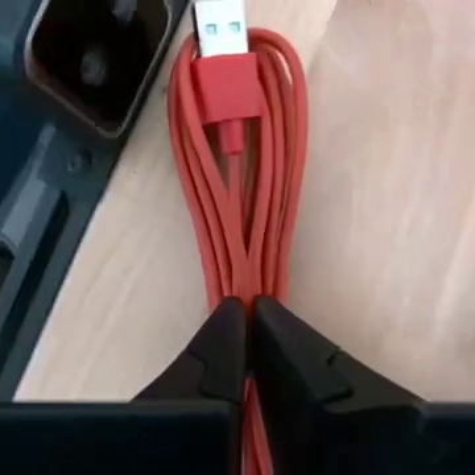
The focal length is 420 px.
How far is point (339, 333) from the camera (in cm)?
10.7
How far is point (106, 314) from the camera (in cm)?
12.1
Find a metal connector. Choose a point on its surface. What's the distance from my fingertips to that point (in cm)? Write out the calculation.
Where the fingertips would meet: at (244, 310), depth ≈ 10.9 cm
Metal connector: at (214, 28), depth ≈ 10.6 cm
Forward = object depth - fingertip depth = 10.6 - 10.9 = -0.3 cm
Right of the fingertips ≈ -0.8 cm
Down from the fingertips ≈ -7.1 cm
Straight-line distance = √(forward² + right² + down²) = √((-0.3)² + (-0.8)² + (-7.1)²) = 7.2 cm
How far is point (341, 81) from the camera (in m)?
0.112
